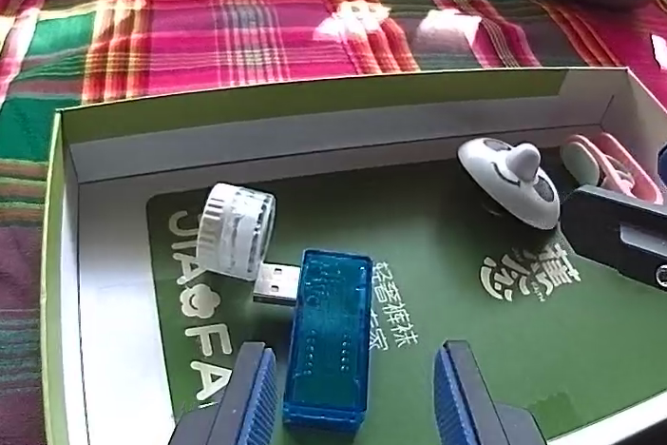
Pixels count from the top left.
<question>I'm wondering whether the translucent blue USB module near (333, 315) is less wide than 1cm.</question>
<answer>no</answer>
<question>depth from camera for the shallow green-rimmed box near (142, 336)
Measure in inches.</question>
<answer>6.5in, roughly.</answer>
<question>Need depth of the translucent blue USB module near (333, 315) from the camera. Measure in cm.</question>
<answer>Estimated at 16.3cm.</answer>
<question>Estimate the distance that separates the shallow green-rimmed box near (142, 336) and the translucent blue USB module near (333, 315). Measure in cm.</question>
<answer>Around 5.8cm.</answer>
